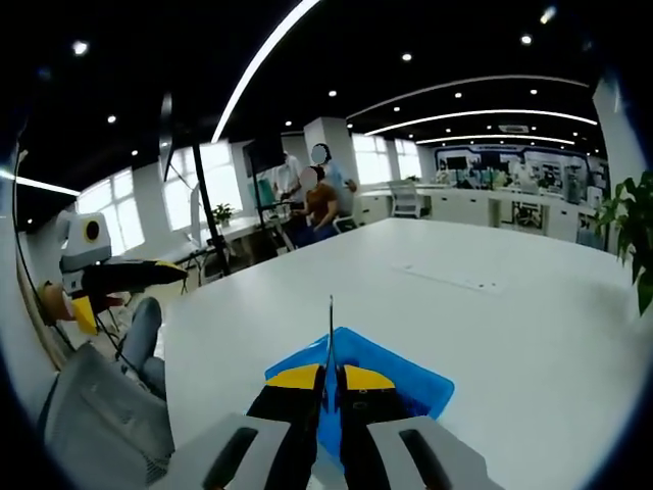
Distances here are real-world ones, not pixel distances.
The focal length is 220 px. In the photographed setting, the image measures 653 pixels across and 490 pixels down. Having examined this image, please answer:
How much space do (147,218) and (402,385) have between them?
14.779 feet

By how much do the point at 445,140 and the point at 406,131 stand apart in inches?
54.61

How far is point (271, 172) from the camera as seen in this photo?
8.169 feet

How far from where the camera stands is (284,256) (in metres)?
0.81

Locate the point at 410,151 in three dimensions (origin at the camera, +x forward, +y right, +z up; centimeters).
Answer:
(551.8, 243.8, 327.9)

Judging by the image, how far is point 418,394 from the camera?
181mm

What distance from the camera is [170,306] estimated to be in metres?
0.53

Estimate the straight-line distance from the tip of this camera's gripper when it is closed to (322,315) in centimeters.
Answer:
27.6

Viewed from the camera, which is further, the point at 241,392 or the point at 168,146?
the point at 168,146

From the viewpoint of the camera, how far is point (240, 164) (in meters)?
3.87

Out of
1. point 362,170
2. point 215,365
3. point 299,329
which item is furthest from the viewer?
point 362,170

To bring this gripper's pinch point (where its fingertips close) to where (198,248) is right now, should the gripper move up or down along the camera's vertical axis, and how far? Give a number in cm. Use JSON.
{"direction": "up", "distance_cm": 10.8}

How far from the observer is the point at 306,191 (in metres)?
2.30

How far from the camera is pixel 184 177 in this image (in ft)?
10.46

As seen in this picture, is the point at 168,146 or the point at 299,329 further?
the point at 168,146

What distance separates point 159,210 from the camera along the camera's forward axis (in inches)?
119.29

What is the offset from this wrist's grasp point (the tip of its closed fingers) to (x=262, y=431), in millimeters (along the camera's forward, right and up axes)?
(-79, -24, 12)

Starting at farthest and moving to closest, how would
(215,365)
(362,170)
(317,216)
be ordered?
(362,170) > (317,216) > (215,365)

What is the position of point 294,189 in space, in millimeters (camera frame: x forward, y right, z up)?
(2396, -408, 838)

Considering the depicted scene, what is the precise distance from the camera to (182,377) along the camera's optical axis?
0.26 metres

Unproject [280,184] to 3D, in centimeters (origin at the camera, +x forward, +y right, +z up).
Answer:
(250.5, -61.1, 95.3)

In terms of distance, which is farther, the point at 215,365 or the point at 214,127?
the point at 214,127

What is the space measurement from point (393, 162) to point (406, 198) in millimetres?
3523

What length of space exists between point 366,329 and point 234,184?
172.78 inches

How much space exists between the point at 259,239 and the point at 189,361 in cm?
256.1

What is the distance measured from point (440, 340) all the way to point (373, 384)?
0.25m

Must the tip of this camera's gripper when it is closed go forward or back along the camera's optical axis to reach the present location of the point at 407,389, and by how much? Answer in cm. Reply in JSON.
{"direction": "forward", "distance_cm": 6.9}
